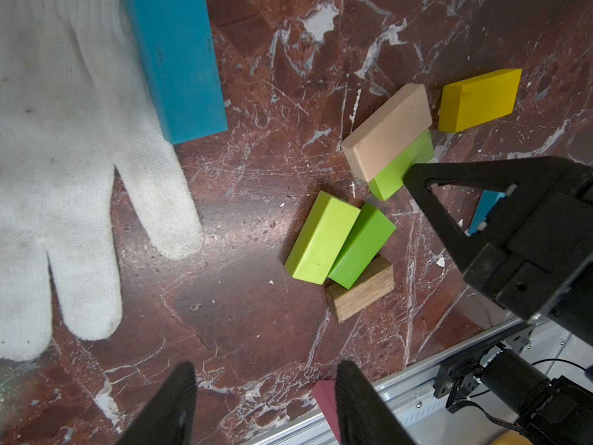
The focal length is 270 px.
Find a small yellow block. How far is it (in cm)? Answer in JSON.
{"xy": [478, 99], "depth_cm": 19.5}
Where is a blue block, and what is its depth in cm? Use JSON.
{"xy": [165, 2], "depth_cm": 10.8}
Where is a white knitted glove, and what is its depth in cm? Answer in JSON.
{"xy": [13, 99], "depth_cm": 11.0}
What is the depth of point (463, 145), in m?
0.230
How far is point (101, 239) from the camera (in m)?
0.145
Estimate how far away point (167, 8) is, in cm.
10.9
